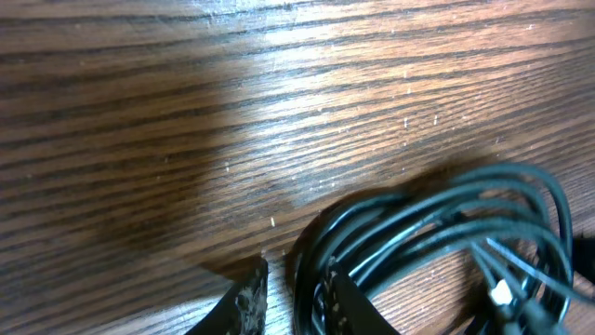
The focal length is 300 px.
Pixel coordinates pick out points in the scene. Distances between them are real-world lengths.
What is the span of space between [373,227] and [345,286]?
0.032 metres

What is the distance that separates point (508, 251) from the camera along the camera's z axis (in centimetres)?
13.0

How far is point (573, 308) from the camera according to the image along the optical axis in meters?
0.197

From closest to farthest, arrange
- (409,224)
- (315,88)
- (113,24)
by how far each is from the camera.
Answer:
(113,24)
(315,88)
(409,224)

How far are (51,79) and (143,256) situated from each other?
0.047m

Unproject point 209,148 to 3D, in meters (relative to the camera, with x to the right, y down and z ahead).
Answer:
(-0.023, -0.005, 0.078)

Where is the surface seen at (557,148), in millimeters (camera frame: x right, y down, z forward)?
(118, -9, 136)

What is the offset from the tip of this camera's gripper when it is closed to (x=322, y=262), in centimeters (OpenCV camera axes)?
(0.9, -0.3, 0.3)

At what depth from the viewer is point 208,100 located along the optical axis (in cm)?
7.4

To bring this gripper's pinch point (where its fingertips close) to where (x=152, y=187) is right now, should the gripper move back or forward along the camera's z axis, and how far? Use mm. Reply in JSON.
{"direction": "back", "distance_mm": 19}

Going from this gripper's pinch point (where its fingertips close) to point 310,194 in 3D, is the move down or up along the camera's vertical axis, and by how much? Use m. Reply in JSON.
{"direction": "up", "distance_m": 0.026}

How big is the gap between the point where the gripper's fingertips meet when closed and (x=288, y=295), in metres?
0.013

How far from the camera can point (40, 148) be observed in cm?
6.5

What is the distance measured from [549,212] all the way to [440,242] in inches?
3.15

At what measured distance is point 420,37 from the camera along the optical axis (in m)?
0.092

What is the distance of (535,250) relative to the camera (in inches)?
5.90

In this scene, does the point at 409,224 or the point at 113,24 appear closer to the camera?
the point at 113,24

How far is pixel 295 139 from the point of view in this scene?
8.6 cm

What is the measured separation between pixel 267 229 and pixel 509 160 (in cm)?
10.6

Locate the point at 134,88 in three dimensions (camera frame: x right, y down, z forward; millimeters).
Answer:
(-37, -18, 68)

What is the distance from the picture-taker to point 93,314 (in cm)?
8.0

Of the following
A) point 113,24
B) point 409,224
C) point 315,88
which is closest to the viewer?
point 113,24

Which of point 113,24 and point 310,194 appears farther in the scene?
point 310,194

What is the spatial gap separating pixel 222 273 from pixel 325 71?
6.6 cm

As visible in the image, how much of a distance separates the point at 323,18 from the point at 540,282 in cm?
15.4

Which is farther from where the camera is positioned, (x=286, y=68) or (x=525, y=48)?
(x=525, y=48)

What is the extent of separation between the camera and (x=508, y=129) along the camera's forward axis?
11.9cm
